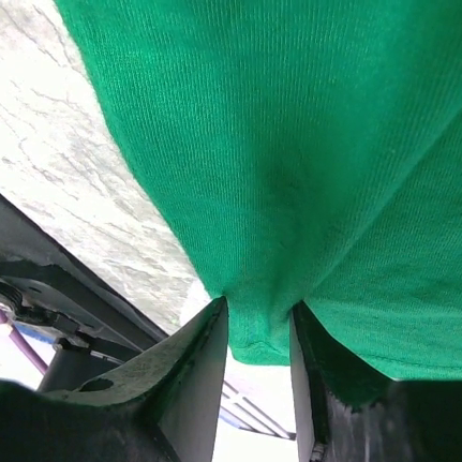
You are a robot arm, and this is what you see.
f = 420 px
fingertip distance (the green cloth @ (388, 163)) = 0.08 meters
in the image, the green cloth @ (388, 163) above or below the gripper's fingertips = above
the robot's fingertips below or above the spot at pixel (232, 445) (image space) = above
